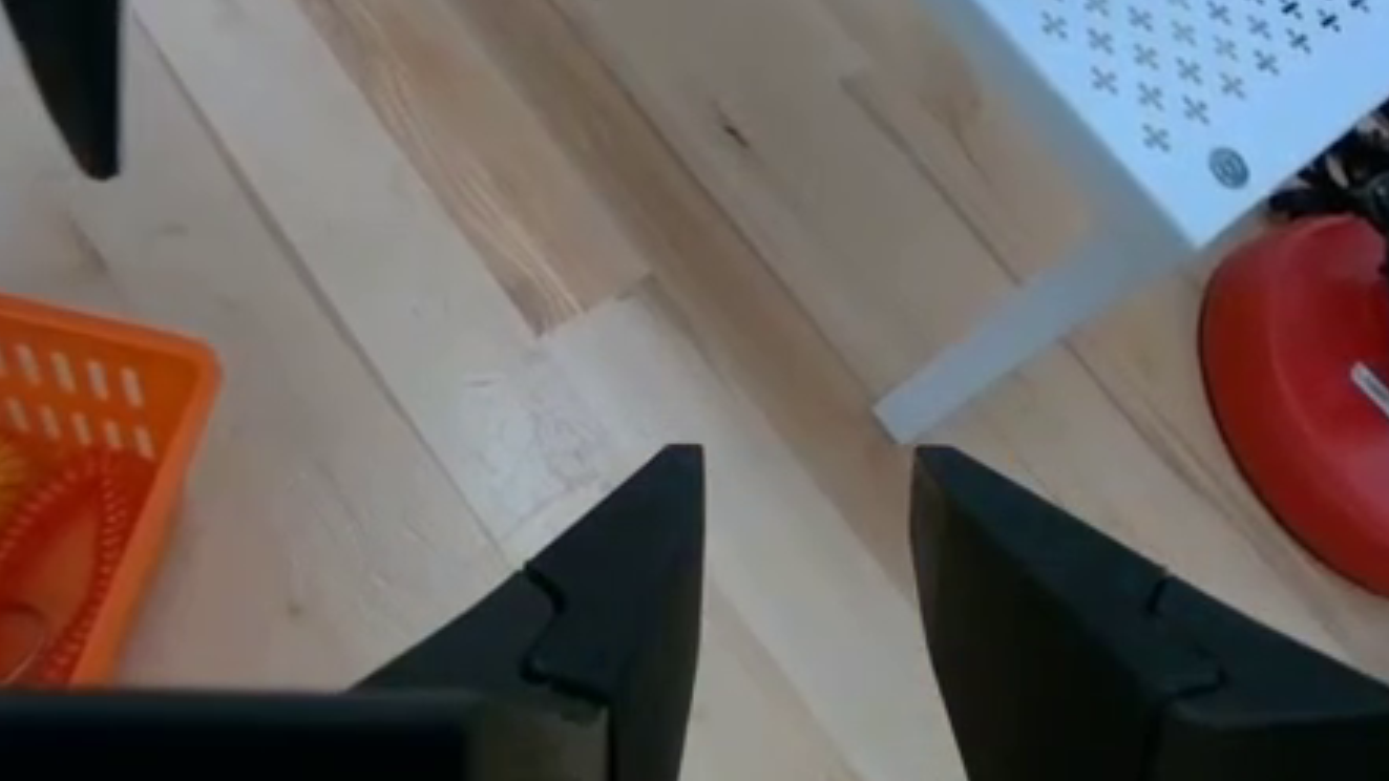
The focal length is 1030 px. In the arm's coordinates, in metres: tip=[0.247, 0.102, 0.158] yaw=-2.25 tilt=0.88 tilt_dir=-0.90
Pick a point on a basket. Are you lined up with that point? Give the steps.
Basket: pixel (1, 363)
Spot straight below the gripper: (571, 700)
Error right in the image ≈ -0.135 m
Error up in the image ≈ 0.058 m
Image right, in the arm's axes = (cos(yaw), sin(yaw)) = (cos(-2.25), sin(-2.25)) = (-0.628, -0.778)
Image up, in the arm's axes = (-sin(yaw), cos(yaw)) = (0.778, -0.628)
Move = error right × image right + error up × image up = -0.135 × (-0.628, -0.778) + 0.058 × (0.778, -0.628) = (0.130, 0.069) m
Goal = tip + move = (0.247, 0.102) + (0.130, 0.069) = (0.377, 0.171) m
Distance to move = √(0.130² + 0.069²) = 0.147 m
Lined up (within 0.02 m)? 0.147 ≥ 0.02, so no
